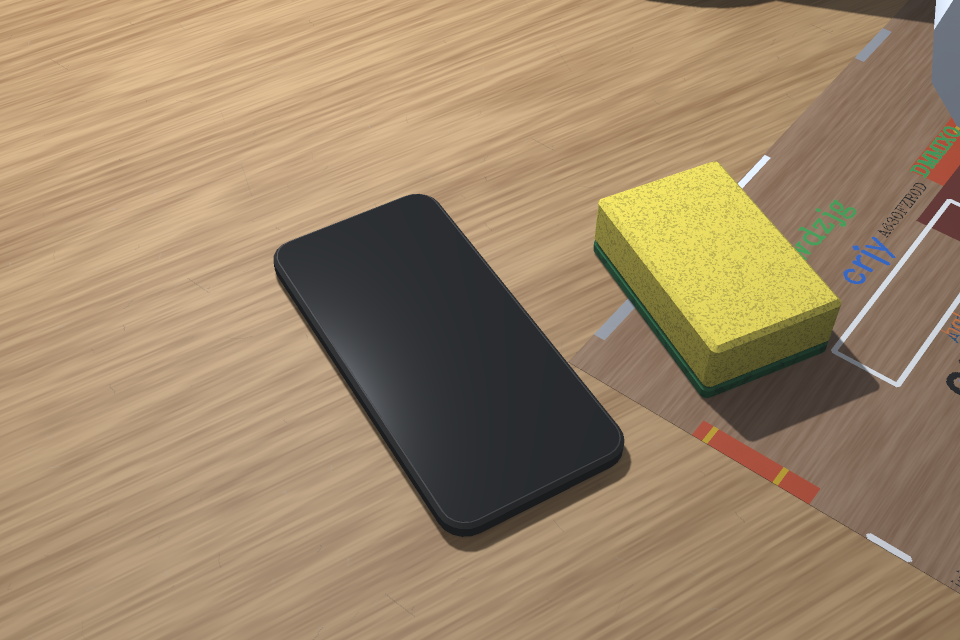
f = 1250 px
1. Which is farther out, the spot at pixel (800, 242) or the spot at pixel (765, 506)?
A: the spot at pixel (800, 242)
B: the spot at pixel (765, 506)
A
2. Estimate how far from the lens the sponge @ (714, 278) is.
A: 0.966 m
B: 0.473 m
B
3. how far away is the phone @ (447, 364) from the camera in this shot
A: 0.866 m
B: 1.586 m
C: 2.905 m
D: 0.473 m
D
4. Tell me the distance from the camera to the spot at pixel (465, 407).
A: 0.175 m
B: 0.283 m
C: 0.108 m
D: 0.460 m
D
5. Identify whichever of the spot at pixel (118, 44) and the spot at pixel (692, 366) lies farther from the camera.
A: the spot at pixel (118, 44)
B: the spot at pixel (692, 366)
A
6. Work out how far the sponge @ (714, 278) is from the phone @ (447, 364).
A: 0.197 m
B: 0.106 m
B
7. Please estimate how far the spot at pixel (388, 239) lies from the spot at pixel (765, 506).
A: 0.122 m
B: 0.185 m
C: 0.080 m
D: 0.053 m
B
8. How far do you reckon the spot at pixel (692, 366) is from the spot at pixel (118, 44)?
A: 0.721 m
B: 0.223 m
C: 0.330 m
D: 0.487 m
C
